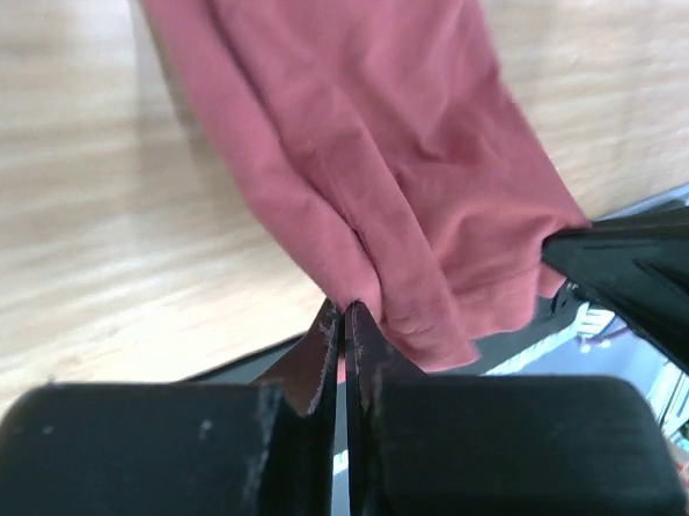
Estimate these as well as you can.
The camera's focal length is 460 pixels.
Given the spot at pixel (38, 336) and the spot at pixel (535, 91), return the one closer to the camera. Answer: The spot at pixel (38, 336)
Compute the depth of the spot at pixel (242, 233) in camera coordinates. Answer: 21 centimetres
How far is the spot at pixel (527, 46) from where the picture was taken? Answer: 26 centimetres
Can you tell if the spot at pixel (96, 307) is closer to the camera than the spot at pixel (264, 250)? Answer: Yep
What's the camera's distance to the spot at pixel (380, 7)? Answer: 20 centimetres
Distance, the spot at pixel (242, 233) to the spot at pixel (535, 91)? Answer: 20 centimetres
